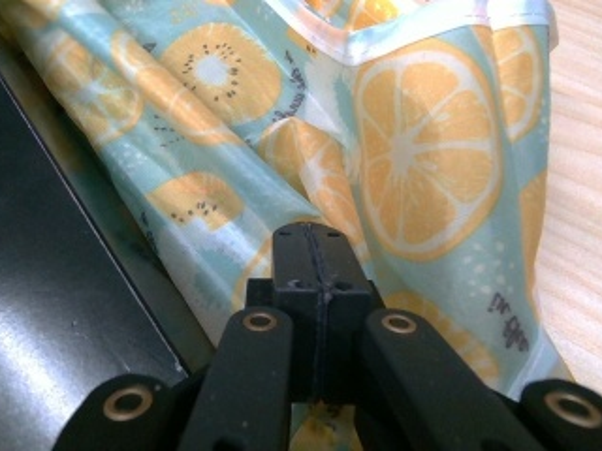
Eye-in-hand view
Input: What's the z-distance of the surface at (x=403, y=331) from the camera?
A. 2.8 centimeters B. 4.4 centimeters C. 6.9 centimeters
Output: C
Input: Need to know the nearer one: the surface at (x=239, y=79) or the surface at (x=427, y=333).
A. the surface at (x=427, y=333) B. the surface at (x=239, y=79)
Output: A
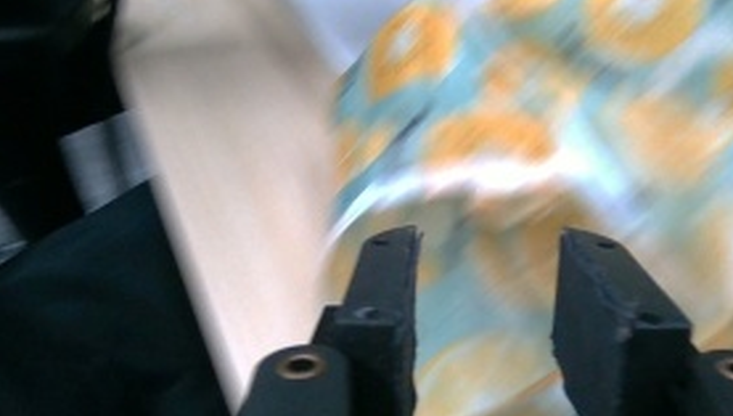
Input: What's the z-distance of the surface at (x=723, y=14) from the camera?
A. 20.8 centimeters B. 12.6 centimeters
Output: A
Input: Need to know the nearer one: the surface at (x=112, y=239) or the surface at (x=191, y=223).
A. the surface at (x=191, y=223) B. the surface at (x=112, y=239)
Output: A
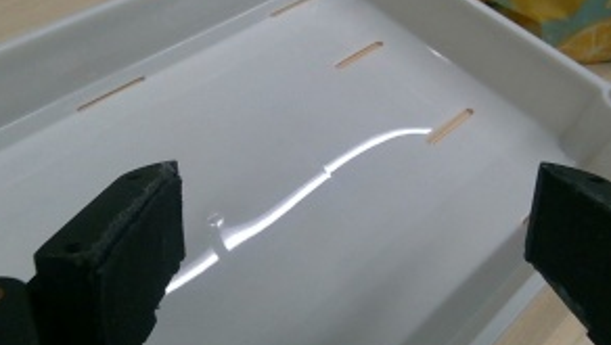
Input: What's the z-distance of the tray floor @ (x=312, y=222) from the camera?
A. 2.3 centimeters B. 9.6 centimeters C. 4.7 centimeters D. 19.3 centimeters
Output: D
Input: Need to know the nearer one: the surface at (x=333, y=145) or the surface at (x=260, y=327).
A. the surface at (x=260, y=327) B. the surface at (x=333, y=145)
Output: A
